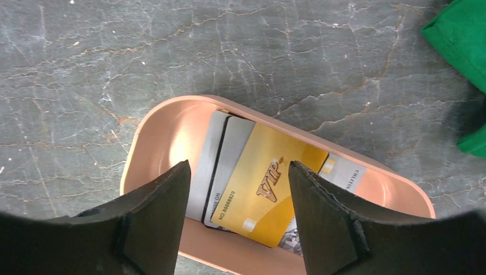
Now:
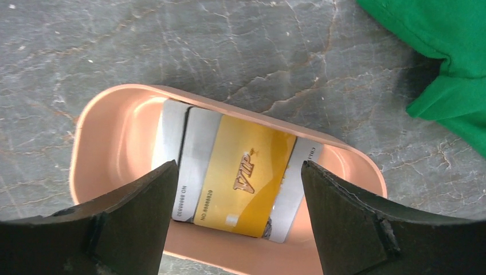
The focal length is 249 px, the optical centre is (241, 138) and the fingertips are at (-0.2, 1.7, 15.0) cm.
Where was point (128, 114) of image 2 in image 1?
[177, 120]
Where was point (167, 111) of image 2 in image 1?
[213, 120]
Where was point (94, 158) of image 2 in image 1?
[142, 160]
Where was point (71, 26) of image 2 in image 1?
[129, 27]
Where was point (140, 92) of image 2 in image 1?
[196, 102]
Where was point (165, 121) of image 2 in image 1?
[211, 131]
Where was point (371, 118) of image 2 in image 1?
[416, 147]
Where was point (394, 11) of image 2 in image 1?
[461, 47]
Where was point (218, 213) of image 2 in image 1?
[237, 218]
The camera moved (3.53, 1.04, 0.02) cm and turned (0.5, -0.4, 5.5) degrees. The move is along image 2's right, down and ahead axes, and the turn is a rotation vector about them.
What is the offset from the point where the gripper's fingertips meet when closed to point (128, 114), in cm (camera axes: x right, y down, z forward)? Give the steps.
Match in image 1: (177, 120)
Lens distortion: small
With the camera's turn undone = (177, 120) rotated by (-0.5, 0.4, -5.5) degrees = (178, 128)
Parallax in x = 178 - 128 = 50 px
Pixels from centre = 178 - 241 = -63 px
Depth = (focal length * move right - pixels from centre * move ahead) / parallax = (249 * 3.53 - (-63) * 0.02) / 50 = (878.97 - (-1.26)) / 50 = 880.23 / 50 = 17.6 cm
Right of the camera = (x - centre x) * depth / focal length = (128 - 241) * 17.6 / 249 = -8.0 cm
Down from the camera = (y - centre y) * depth / focal length = (114 - 138) * 17.6 / 249 = -1.7 cm
Offset = (right, down, depth) - fingertips = (-8.0, -1.7, 17.6) - (-0.2, 1.7, 15.0) = (-7.8, -3.4, 2.6) cm
Between the fingers? no
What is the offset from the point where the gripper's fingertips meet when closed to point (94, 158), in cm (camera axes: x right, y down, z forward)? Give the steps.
Match in image 1: (142, 160)
Lens distortion: small
With the camera's turn undone = (142, 160) rotated by (-0.5, 0.4, -5.5) degrees = (147, 171)
Parallax in x = 147 - 94 = 53 px
Pixels from centre = 147 - 241 = -94 px
Depth = (focal length * move right - pixels from centre * move ahead) / parallax = (249 * 3.53 - (-94) * 0.02) / 53 = (878.97 - (-1.88)) / 53 = 880.85 / 53 = 16.6 cm
Right of the camera = (x - centre x) * depth / focal length = (94 - 241) * 16.6 / 249 = -9.8 cm
Down from the camera = (y - centre y) * depth / focal length = (158 - 138) * 16.6 / 249 = 1.3 cm
Offset = (right, down, depth) - fingertips = (-9.8, 1.3, 16.6) - (-0.2, 1.7, 15.0) = (-9.6, -0.4, 1.6) cm
Between the fingers? no
